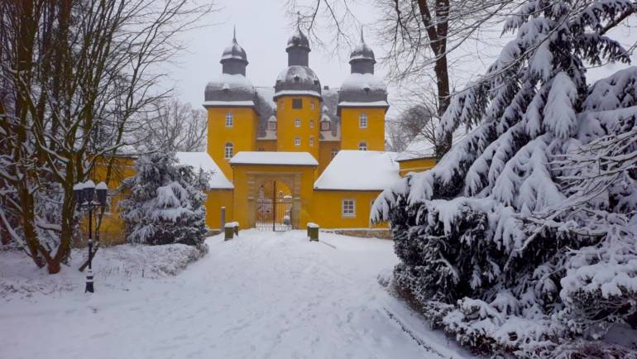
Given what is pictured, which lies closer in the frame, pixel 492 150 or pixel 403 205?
pixel 492 150

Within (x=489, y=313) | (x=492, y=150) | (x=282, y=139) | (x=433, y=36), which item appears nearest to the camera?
(x=489, y=313)

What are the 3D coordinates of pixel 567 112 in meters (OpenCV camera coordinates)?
(3.05, -0.82, 5.05)

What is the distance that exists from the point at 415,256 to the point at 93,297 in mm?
5930

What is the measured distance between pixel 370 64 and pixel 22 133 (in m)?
30.9

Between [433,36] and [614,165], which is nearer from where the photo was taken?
[614,165]

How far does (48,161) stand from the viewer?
8.48 m

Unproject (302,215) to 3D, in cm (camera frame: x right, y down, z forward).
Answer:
(-92, 205, 2352)

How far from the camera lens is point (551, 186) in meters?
4.83

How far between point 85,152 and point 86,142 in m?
1.26

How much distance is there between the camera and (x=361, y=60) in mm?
35688

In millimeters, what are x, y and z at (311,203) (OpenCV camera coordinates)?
(-407, 1412, 23891)

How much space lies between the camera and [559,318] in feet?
14.6

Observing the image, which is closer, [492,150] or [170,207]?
[492,150]

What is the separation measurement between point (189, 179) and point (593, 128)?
13477 millimetres

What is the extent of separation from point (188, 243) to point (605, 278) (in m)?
12.6

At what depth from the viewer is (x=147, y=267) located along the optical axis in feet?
33.4

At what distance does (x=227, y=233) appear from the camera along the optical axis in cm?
1798

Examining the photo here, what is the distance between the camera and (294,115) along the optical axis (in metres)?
35.0

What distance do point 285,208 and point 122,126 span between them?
23207 millimetres

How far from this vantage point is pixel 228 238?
59.1ft

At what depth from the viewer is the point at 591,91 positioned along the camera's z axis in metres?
5.66

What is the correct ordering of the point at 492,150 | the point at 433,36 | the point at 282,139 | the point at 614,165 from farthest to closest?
the point at 282,139, the point at 433,36, the point at 492,150, the point at 614,165
